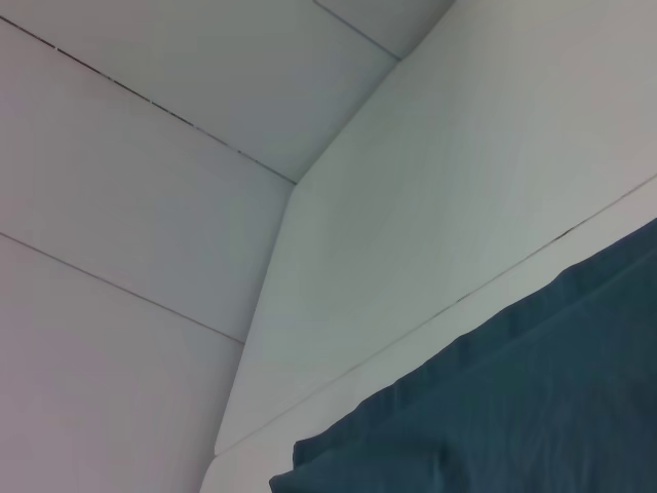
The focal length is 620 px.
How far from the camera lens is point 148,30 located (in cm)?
105.6

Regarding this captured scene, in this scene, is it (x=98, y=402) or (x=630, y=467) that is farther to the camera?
(x=98, y=402)

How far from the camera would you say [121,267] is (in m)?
1.062

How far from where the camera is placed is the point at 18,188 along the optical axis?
101.8 cm

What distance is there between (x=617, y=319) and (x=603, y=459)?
3.20 inches

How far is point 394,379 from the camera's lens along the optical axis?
22.37 inches

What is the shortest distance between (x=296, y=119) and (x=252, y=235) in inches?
9.50

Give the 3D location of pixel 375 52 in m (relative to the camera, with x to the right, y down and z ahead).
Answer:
(0.068, -0.331, 1.049)

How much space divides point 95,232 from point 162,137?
9.46 inches

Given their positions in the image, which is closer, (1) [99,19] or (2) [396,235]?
(2) [396,235]

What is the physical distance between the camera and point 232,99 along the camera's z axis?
115.5 centimetres

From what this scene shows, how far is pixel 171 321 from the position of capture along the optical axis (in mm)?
1074

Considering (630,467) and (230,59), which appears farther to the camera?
(230,59)

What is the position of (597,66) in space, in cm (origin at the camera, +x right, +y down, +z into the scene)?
(21.5, -15.0, 51.2)

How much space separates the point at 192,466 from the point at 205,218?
0.447m

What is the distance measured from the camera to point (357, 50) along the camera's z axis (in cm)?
104.8

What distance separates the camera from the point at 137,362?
39.96 inches

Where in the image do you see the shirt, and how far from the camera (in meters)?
[513,412], 0.406 meters
